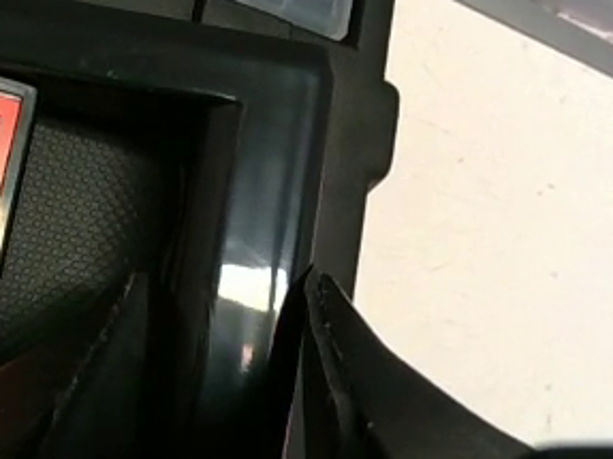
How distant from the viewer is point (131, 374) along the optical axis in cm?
12.1

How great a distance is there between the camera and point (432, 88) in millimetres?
445

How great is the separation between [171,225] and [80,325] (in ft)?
0.126

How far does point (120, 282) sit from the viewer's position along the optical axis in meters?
0.135

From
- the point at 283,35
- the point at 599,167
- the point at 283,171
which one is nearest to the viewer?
the point at 283,171

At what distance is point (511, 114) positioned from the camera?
471mm

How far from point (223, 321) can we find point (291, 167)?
0.029 meters

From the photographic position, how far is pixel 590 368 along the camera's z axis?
48.3 centimetres

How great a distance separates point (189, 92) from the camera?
14.5 cm

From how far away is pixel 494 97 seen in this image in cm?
46.6

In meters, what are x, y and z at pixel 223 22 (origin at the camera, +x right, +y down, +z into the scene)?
(-0.016, -0.040, 0.158)

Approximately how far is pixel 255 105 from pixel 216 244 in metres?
0.026

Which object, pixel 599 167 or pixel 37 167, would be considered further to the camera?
pixel 599 167

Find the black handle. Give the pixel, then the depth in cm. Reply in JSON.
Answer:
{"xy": [221, 169], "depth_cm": 13.9}

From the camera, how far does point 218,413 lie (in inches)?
5.00

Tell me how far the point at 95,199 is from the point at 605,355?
410 millimetres

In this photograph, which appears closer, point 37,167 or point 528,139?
point 37,167

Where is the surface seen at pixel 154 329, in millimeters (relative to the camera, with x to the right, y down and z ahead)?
(-25, 17, 138)
